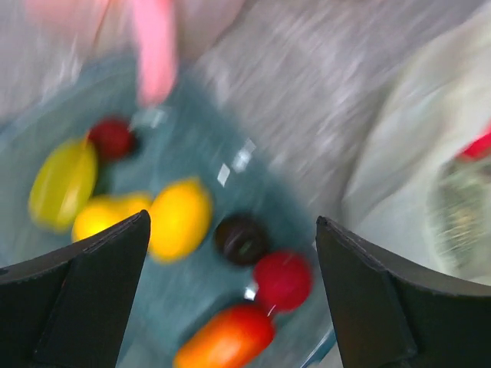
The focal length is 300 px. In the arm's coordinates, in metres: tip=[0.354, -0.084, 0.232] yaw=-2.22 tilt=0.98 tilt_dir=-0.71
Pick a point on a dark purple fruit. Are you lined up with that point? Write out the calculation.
Dark purple fruit: pixel (240, 240)
Where the gripper would land if lowered vertically: (224, 217)
Offset right in the picture ≈ 0.018 m
Offset up in the picture ≈ -0.023 m
Picture right, in the arm's axes = (cos(yaw), sin(yaw)) = (cos(-2.22), sin(-2.22)) = (-0.605, -0.797)
Picture up, in the arm's axes = (-sin(yaw), cos(yaw)) = (0.797, -0.605)
Move = offset right × picture right + offset up × picture up = 0.018 × (-0.605, -0.797) + (-0.023) × (0.797, -0.605) = (-0.029, 0.000) m
Goal = tip + move = (0.354, -0.084) + (-0.029, 0.000) = (0.325, -0.084) m
Distance to move = √((-0.029)² + 0.000²) = 0.029 m
Lined up (within 0.02 m)? 0.029 ≥ 0.02, so no
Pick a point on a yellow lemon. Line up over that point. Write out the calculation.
Yellow lemon: pixel (180, 218)
Where the gripper would land if lowered vertically: (224, 217)
Offset right in the picture ≈ -0.044 m
Offset up in the picture ≈ -0.001 m
Picture right, in the arm's axes = (cos(yaw), sin(yaw)) = (cos(-2.22), sin(-2.22)) = (-0.605, -0.797)
Picture up, in the arm's axes = (-sin(yaw), cos(yaw)) = (0.797, -0.605)
Move = offset right × picture right + offset up × picture up = -0.044 × (-0.605, -0.797) + (-0.001) × (0.797, -0.605) = (0.026, 0.036) m
Goal = tip + move = (0.354, -0.084) + (0.026, 0.036) = (0.380, -0.048) m
Distance to move = √(0.026² + 0.036²) = 0.044 m
Lined up to begin with (within 0.02 m)? 0.044 ≥ 0.02, so no
